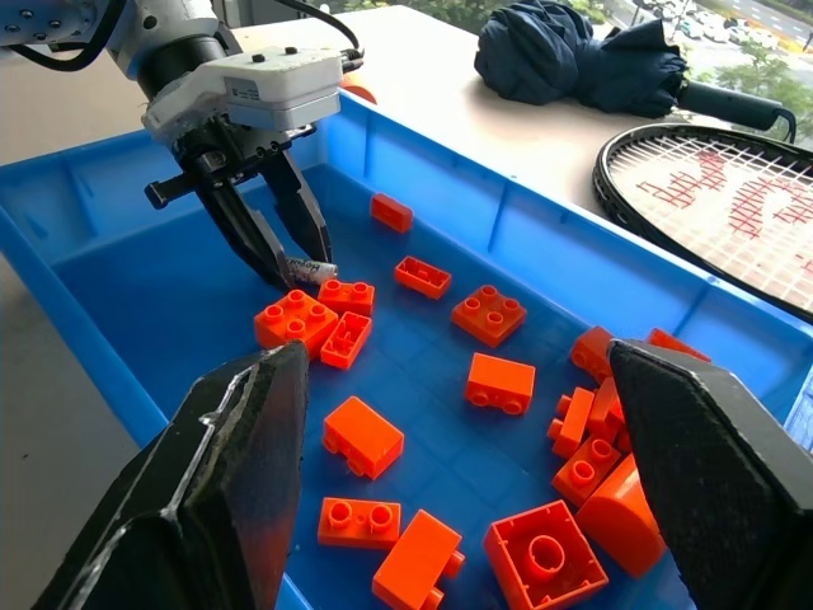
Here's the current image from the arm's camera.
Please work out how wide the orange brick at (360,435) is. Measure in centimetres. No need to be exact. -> approx. 2 cm
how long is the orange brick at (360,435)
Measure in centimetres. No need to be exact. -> approx. 3 cm
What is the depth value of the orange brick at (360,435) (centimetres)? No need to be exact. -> approx. 21 cm
